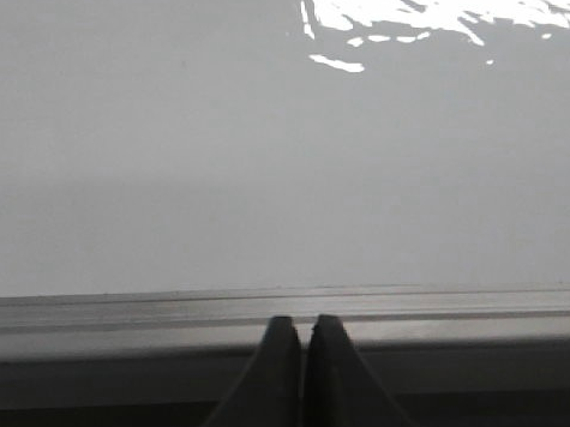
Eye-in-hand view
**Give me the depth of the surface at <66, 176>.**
~188 mm.

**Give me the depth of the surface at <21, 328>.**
~181 mm.

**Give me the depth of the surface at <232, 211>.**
~188 mm.

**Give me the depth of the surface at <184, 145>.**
~191 mm.

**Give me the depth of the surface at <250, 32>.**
~195 mm.

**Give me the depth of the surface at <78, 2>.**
~195 mm.

